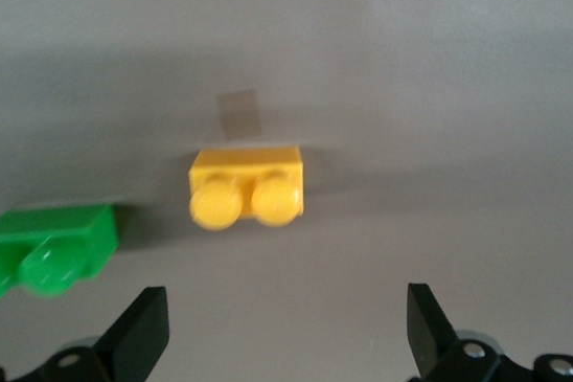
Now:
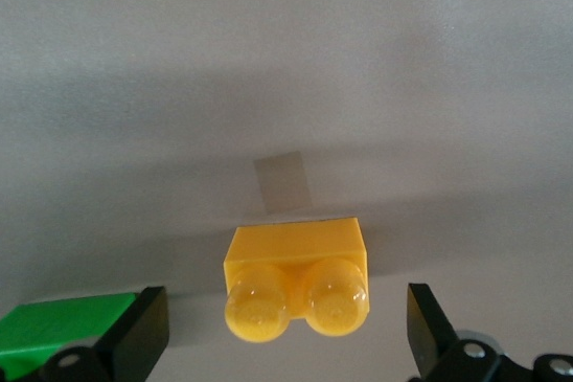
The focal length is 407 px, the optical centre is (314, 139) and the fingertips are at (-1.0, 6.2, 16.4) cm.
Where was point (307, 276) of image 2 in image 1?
[256, 182]
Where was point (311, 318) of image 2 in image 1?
[257, 211]
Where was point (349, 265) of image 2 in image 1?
[289, 175]
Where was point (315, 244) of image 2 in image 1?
[263, 161]
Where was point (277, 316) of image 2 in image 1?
[231, 208]
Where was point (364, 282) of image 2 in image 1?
[299, 186]
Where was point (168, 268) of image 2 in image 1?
[140, 182]
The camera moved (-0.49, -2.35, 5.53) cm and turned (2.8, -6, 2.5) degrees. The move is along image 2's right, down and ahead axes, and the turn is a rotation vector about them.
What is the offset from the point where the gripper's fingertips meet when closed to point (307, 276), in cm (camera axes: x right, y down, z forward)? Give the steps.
In image 1: (256, 182)
Lens distortion: small
Corrected for the turn = (256, 182) rotated by (-2.8, 6, -2.5) degrees = (301, 203)
Shift in y = 203 - 276 = -73 px
Pixels from centre = 203 - 139 = 64 px
Depth = (focal length * move down - pixels from centre * move ahead) / shift = (407 * (-2.35) - 64 * 5.53) / (-73) = (-956.45 - 353.92) / (-73) = -1310.37 / (-73) = 18.0 cm
Right of the camera = (x - centre x) * depth / focal length = (307 - 314) * 18.0 / 407 = -0.3 cm
Down from the camera = (y - centre y) * depth / focal length = (276 - 139) * 18.0 / 407 = 6.1 cm
Offset = (right, down, depth) - fingertips = (-0.3, 6.1, 18.0) - (-1.0, 6.2, 16.4) = (0.7, -0.1, 1.6) cm
Between the fingers? maybe
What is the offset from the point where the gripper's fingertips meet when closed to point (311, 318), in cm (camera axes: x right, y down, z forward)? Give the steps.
In image 1: (257, 211)
Lens distortion: small
Corrected for the turn = (257, 211) rotated by (-2.8, 6, -2.5) degrees = (303, 232)
Shift in y = 232 - 318 = -86 px
Pixels from centre = 232 - 139 = 93 px
Depth = (focal length * move down - pixels from centre * move ahead) / shift = (407 * (-2.35) - 93 * 5.53) / (-86) = (-956.45 - 514.29) / (-86) = -1470.74 / (-86) = 17.1 cm
Right of the camera = (x - centre x) * depth / focal length = (311 - 314) * 17.1 / 407 = -0.1 cm
Down from the camera = (y - centre y) * depth / focal length = (318 - 139) * 17.1 / 407 = 7.5 cm
Offset = (right, down, depth) - fingertips = (-0.1, 7.5, 17.1) - (-1.0, 6.2, 16.4) = (0.9, 1.3, 0.7) cm
Between the fingers? maybe
